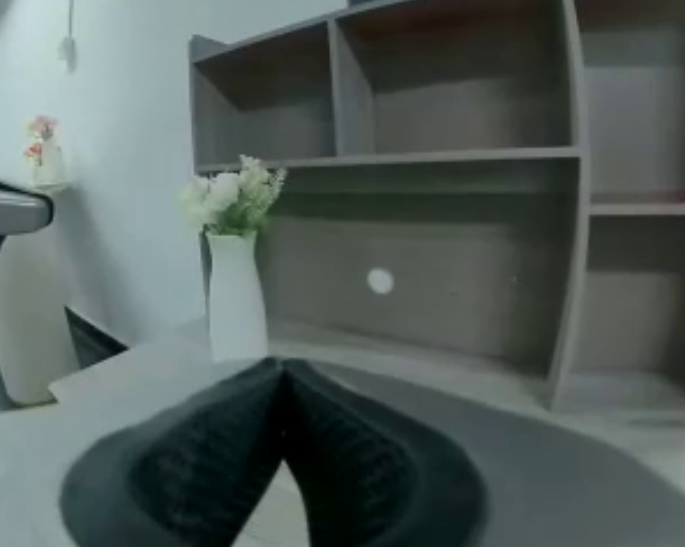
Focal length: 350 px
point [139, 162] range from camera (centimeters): 98.7
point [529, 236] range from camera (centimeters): 55.0
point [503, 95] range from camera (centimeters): 49.5
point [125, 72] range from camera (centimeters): 91.0
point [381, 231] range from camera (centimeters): 66.1
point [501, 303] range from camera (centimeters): 60.1
